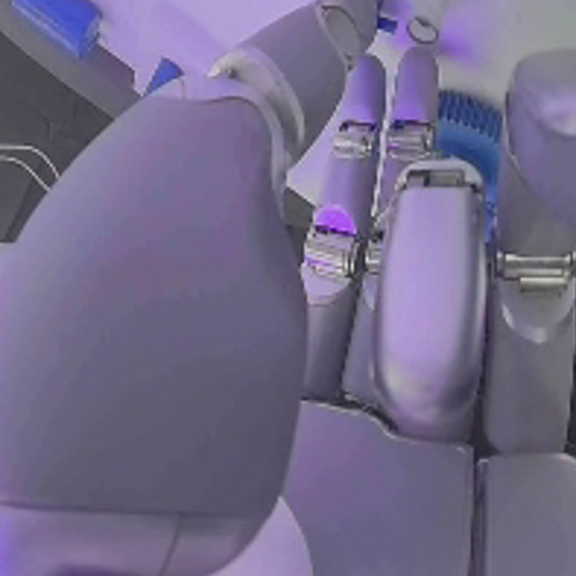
If I'm looking through this camera, how far away is the surface at x=483, y=130 in mm? No need to be exact.
119 mm
If I'm looking through this camera, how far away is the surface at x=156, y=1 in mm? No need to be exact.
182 mm
If I'm looking through this camera, how far away is the surface at x=478, y=92 in mm? No need to be exact.
122 mm
If I'm looking through this camera, how far away is the surface at x=176, y=39 in mm? No need to be exact.
210 mm
If I'm looking through this camera, how far away is the surface at x=24, y=97 in mm? No need to be exact.
1087 mm
